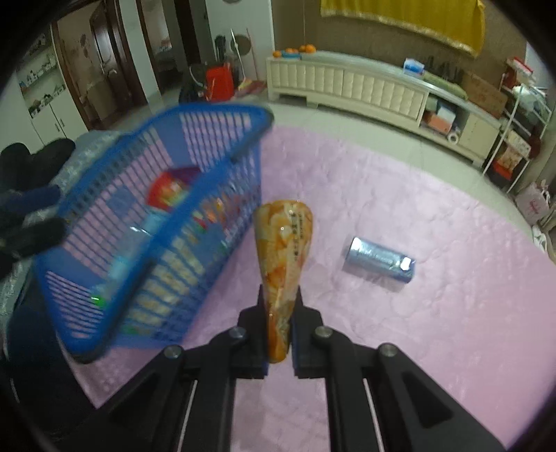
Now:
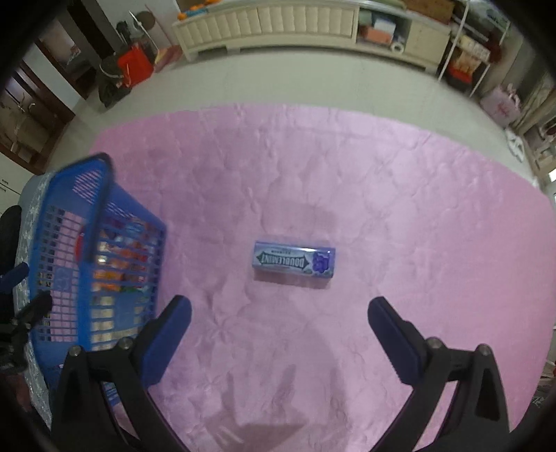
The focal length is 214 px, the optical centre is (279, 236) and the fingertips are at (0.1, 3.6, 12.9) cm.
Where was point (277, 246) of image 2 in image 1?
[372, 244]
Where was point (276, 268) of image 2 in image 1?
[368, 261]
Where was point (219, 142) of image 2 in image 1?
[323, 159]
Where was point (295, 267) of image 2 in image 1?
[384, 264]
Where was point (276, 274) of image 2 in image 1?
[362, 270]
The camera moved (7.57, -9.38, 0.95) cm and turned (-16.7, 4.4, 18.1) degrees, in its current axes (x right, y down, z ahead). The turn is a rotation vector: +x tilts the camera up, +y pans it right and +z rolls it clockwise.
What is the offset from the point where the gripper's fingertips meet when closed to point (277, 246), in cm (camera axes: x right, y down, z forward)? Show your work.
In image 1: (372, 244)
Lens distortion: small
Without the rotation = (372, 244) rotated by (16.7, -4.4, -18.1) degrees = (345, 154)
Shift in y = 154 - 246 = -92 px
Pixels from centre = 154 - 236 = -82 px
Depth = (focal length * move down - pixels from centre * move ahead) / shift = (214 * (-9.38) - (-82) * 0.95) / (-92) = (-2007.32 - (-77.9)) / (-92) = -1929.42 / (-92) = 21.0 cm
Right of the camera = (x - centre x) * depth / focal length = (277 - 279) * 21.0 / 214 = -0.2 cm
Down from the camera = (y - centre y) * depth / focal length = (246 - 236) * 21.0 / 214 = 1.0 cm
From the fingertips = (right, down, depth) - fingertips = (-0.2, 1.0, 21.0) - (0.1, 3.6, 12.9) = (-0.3, -2.6, 8.1) cm
Would the fingertips close on that exact spot? no
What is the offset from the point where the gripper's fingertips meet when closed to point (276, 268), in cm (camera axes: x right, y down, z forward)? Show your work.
In image 1: (368, 261)
Lens distortion: small
Without the rotation = (368, 261) rotated by (16.7, -4.4, -18.1) degrees = (345, 173)
Shift in y = 173 - 268 = -95 px
Pixels from centre = 173 - 236 = -63 px
Depth = (focal length * move down - pixels from centre * move ahead) / shift = (214 * (-9.38) - (-63) * 0.95) / (-95) = (-2007.32 - (-59.85)) / (-95) = -1947.47 / (-95) = 20.5 cm
Right of the camera = (x - centre x) * depth / focal length = (276 - 279) * 20.5 / 214 = -0.3 cm
Down from the camera = (y - centre y) * depth / focal length = (268 - 236) * 20.5 / 214 = 3.1 cm
From the fingertips = (right, down, depth) - fingertips = (-0.3, 3.1, 20.5) - (0.1, 3.6, 12.9) = (-0.4, -0.5, 7.6) cm
Would the fingertips close on that exact spot? no
